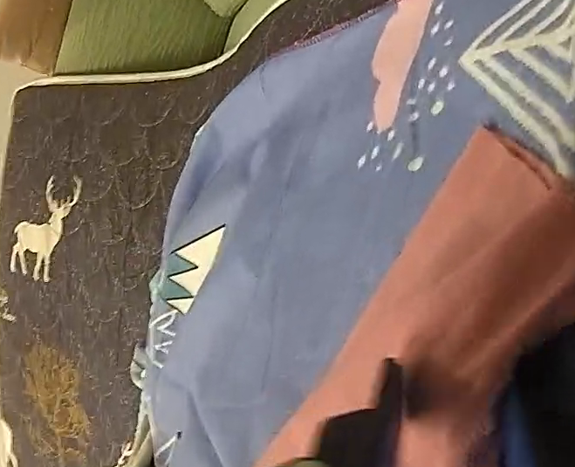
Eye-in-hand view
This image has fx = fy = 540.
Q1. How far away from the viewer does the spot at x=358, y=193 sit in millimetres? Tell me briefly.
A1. Maybe 203 millimetres.

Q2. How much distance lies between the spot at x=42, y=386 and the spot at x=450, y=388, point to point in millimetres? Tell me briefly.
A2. ~1252 millimetres

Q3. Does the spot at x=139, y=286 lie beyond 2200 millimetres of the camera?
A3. no

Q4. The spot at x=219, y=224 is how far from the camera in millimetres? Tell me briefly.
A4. About 359 millimetres.

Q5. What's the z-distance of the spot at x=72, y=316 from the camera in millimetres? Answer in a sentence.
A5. The spot at x=72, y=316 sits about 1097 millimetres away.

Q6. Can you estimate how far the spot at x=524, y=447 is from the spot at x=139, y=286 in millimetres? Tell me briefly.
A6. 947 millimetres or so.

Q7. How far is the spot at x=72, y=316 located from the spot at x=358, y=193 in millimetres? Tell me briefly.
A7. Around 1043 millimetres, point to point.

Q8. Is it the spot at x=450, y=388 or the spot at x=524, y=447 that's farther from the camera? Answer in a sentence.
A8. The spot at x=450, y=388 is the farther one.

